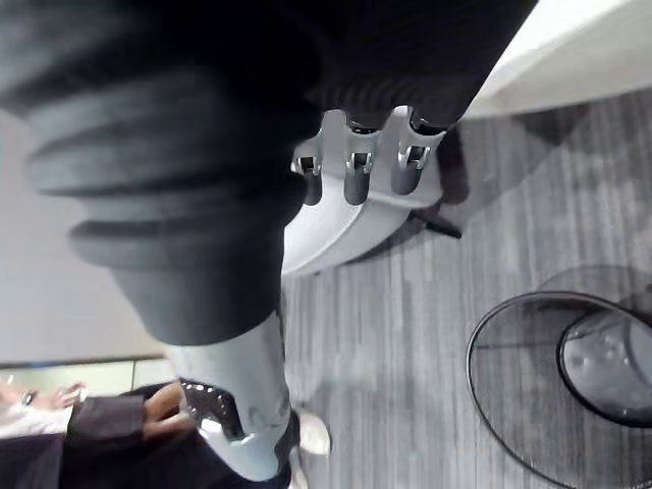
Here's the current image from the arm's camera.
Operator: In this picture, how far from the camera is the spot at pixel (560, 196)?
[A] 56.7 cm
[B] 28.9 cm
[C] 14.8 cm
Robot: [A] 56.7 cm
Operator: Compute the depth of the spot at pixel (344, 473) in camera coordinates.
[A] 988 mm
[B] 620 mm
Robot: [A] 988 mm
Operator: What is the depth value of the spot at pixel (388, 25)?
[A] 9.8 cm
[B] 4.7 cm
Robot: [B] 4.7 cm
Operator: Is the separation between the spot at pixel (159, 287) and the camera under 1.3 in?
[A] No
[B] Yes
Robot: [A] No
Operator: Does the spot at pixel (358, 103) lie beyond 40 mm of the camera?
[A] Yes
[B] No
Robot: [A] Yes
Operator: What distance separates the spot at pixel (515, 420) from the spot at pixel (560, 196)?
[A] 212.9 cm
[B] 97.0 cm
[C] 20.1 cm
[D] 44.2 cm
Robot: [D] 44.2 cm
